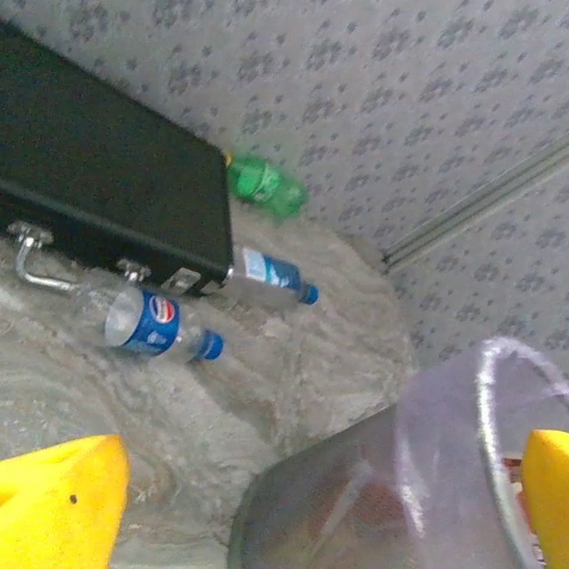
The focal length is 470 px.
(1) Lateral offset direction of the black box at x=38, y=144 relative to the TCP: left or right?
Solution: left
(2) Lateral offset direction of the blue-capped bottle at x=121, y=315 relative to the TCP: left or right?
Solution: left
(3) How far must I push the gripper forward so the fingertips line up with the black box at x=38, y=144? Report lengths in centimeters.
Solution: 34.5
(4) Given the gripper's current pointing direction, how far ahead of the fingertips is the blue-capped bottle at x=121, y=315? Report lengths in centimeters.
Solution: 27.3
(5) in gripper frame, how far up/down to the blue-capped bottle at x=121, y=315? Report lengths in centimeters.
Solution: 12.2 down
